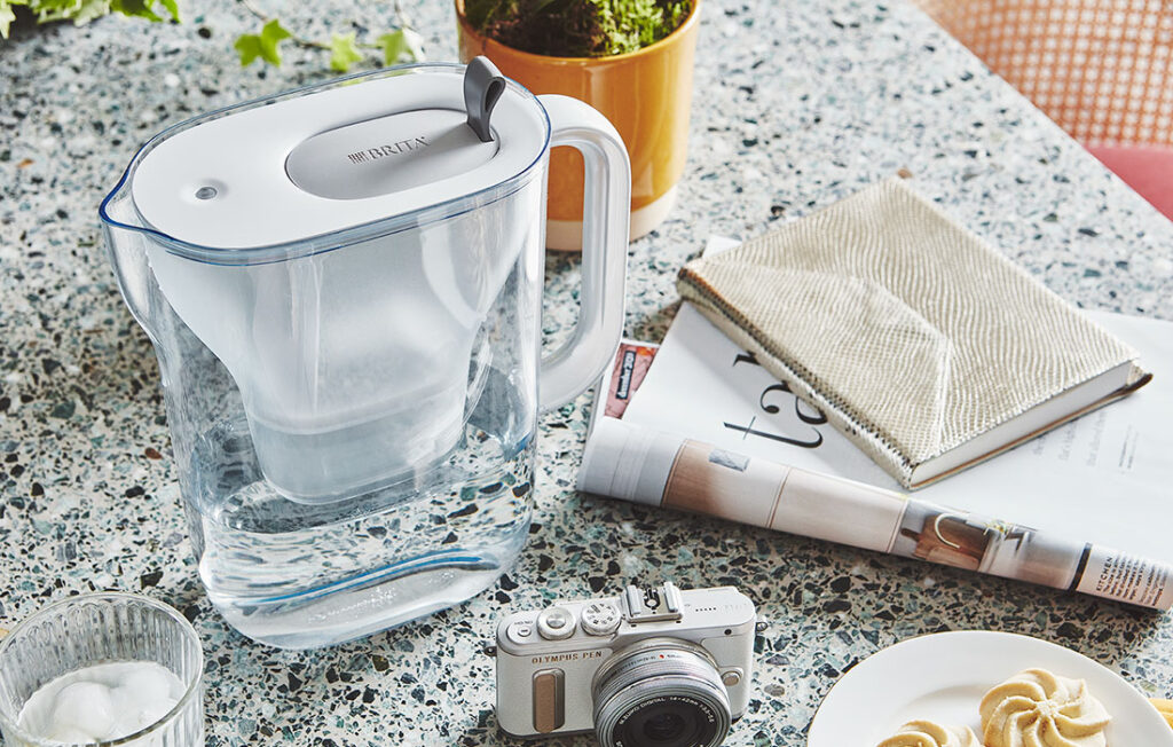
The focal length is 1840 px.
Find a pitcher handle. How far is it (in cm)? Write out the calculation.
Position in the image: (596, 249)
Edges: (575, 396), (598, 112)
Apparent size = √((598 − 575)² + (396 − 112)²) = 285 px
Physical size ≈ 13.3 cm
Depth = focal length × physical size ÷ apparent size = 1840 × 13.3 ÷ 285 = 85.9 cm
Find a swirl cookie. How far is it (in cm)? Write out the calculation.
Position in the image: (1041, 713)
Edges: (981, 709), (1111, 717)
Apparent size = √((1111 − 981)² + (717 − 709)²) = 130 px
Physical size ≈ 5.8 cm
Depth = focal length × physical size ÷ apparent size = 1840 × 5.8 ÷ 130 = 82.1 cm
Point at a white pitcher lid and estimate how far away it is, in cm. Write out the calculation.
Position in the image: (340, 156)
Edges: (133, 198), (544, 117)
Apparent size = √((544 − 133)² + (198 − 117)²) = 419 px
Physical size ≈ 17.5 cm
Depth = focal length × physical size ÷ apparent size = 1840 × 17.5 ÷ 419 = 76.8 cm
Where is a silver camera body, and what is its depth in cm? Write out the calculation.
Position in the image: (630, 667)
Edges: (498, 679), (752, 655)
Apparent size = √((752 − 498)² + (679 − 655)²) = 255 px
Physical size ≈ 11.2 cm
Depth = focal length × physical size ÷ apparent size = 1840 × 11.2 ÷ 255 = 80.8 cm
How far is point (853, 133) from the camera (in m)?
1.203
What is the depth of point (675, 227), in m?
1.120
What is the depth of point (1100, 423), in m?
0.982
